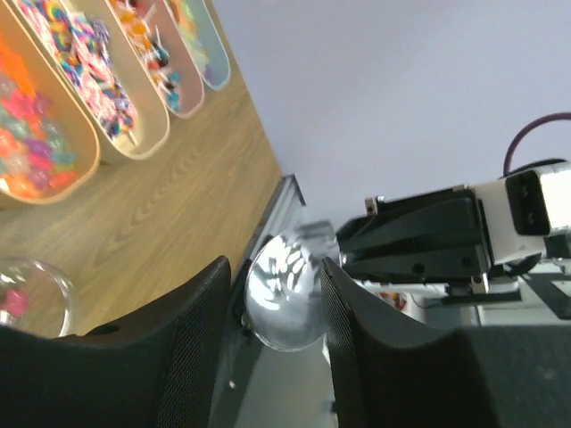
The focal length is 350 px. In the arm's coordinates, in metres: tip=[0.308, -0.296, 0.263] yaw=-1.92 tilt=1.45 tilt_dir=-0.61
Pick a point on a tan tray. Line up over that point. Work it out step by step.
Tan tray: at (85, 134)
Spot straight below the gripper: left of the picture
Gap right in the picture: about 0.027 m
Gap up in the picture: about 0.151 m
Picture right, in the arm's axes = (cos(yaw), sin(yaw)) = (cos(-1.92), sin(-1.92)) = (-0.342, -0.940)
Picture up, in the arm's axes = (-sin(yaw), cos(yaw)) = (0.940, -0.342)
Move = gap right * picture right + gap up * picture up = 0.027 * (-0.342, -0.940) + 0.151 * (0.940, -0.342) = (0.133, -0.077) m
Target = tip + move = (0.308, -0.296) + (0.133, -0.077) = (0.441, -0.373) m
Length of the move = sqrt(0.133^2 + (-0.077)^2) = 0.154 m
Lined up before the move (within 0.02 m)? 0.154 >= 0.02, so no
